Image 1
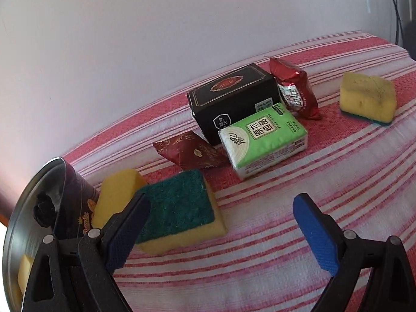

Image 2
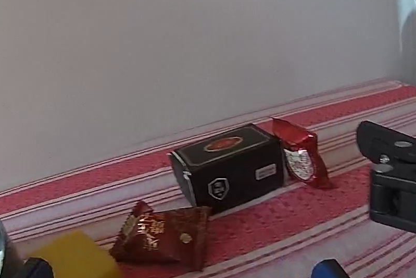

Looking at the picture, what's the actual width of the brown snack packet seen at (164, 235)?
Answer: About 41 millimetres.
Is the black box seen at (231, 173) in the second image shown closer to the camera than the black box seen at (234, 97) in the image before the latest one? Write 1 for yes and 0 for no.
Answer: 0
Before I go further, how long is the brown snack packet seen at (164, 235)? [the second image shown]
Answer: About 70 millimetres.
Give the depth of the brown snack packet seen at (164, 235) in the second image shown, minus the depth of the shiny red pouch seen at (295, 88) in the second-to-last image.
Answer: 75 millimetres.
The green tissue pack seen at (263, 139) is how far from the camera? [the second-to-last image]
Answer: About 150 millimetres.
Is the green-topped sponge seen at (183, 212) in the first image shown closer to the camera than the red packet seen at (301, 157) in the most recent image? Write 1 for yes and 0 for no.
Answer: 1
